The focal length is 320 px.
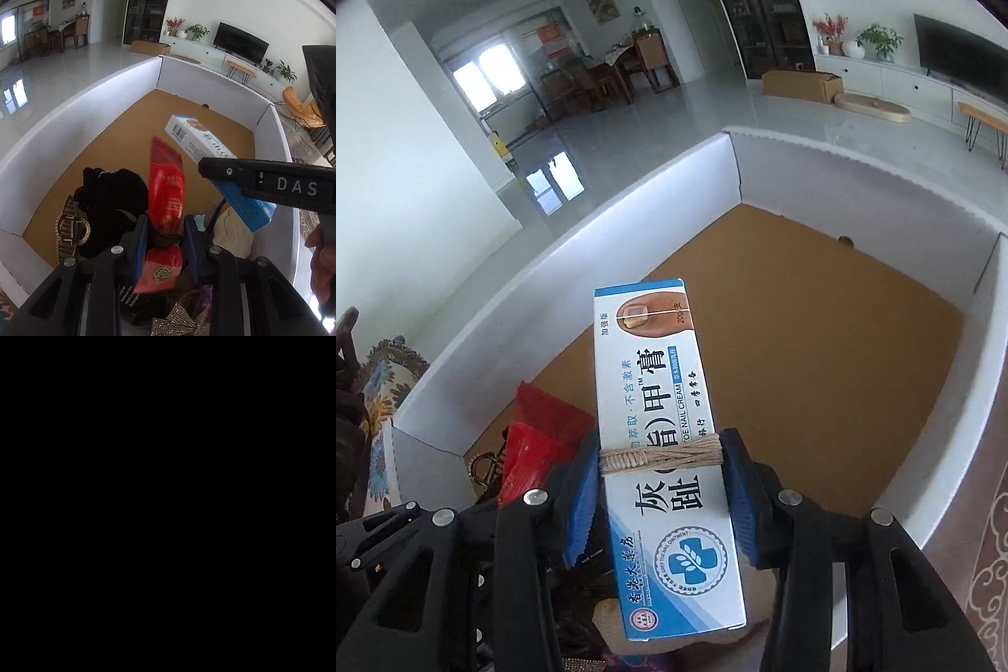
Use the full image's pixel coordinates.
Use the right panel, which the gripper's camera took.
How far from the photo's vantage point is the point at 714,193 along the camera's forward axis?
12.42 inches

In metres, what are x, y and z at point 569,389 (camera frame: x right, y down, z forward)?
(-0.089, 0.046, 0.265)

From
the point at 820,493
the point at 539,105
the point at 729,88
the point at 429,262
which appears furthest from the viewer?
the point at 539,105

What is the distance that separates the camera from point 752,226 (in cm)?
31.7

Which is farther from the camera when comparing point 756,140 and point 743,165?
point 743,165

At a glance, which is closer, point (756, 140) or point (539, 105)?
point (756, 140)

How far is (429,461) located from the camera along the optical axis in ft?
0.657

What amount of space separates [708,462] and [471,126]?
335.4 centimetres

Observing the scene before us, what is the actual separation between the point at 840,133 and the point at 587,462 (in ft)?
7.072

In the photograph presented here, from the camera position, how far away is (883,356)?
201mm

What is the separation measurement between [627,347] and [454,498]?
22.2 cm

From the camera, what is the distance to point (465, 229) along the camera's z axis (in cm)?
141.6

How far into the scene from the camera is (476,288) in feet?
5.037

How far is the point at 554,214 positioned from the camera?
1.734m

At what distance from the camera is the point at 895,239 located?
23.3 cm

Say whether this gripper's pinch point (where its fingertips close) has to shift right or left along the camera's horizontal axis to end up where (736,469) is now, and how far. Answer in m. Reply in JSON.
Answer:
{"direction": "right", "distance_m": 0.022}

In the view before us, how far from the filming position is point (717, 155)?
290 millimetres

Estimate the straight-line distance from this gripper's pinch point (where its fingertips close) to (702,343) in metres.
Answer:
0.136

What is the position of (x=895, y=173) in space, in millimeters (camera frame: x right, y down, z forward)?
(184, -137, 189)

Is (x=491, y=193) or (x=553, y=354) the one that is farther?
(x=491, y=193)

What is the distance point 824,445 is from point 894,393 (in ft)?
0.218

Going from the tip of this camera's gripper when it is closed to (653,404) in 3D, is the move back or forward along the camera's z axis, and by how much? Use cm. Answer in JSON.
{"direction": "back", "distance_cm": 2.1}

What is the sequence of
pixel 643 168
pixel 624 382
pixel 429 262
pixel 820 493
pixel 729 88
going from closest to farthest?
pixel 624 382 → pixel 820 493 → pixel 429 262 → pixel 643 168 → pixel 729 88

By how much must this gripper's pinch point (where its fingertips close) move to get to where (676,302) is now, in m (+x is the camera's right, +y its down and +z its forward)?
(0.005, -0.059, 0.013)

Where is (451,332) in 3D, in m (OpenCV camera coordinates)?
(-1.141, -0.034, 1.367)

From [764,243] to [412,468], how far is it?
1.227 feet

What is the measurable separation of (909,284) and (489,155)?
331.3 centimetres
